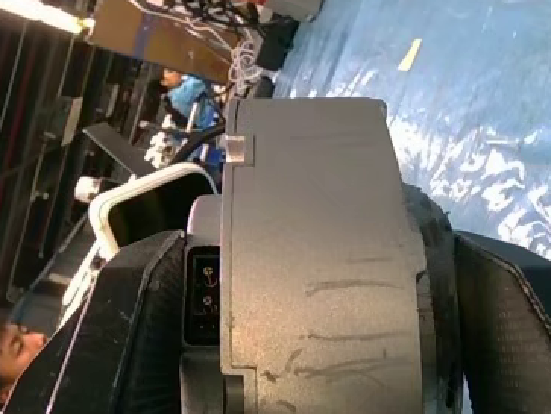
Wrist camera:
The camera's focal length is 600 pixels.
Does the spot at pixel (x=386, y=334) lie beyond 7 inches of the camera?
No.
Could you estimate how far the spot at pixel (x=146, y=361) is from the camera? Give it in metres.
0.071
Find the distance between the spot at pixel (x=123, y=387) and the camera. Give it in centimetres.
6.5
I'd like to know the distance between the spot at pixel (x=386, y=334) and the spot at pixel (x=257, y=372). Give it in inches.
0.7
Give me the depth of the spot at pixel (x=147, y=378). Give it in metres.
0.071
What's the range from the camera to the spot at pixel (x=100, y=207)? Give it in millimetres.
214
